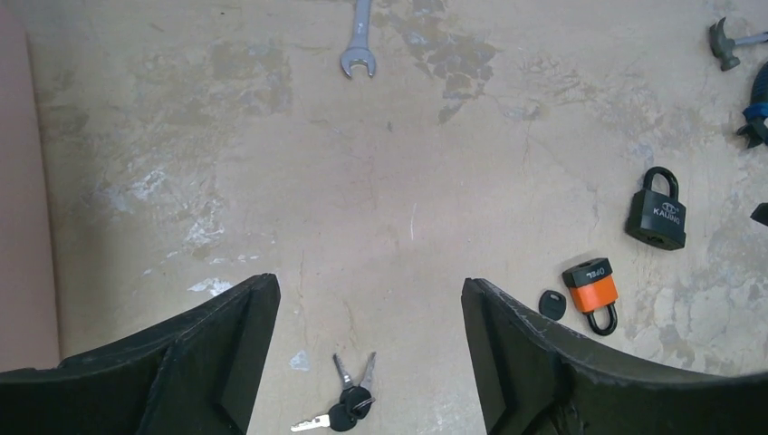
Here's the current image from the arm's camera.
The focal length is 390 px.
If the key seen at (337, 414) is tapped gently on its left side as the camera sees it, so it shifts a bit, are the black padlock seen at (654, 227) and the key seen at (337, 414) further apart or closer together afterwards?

Closer together

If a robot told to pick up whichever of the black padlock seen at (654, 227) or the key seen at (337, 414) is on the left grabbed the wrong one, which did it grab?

The black padlock

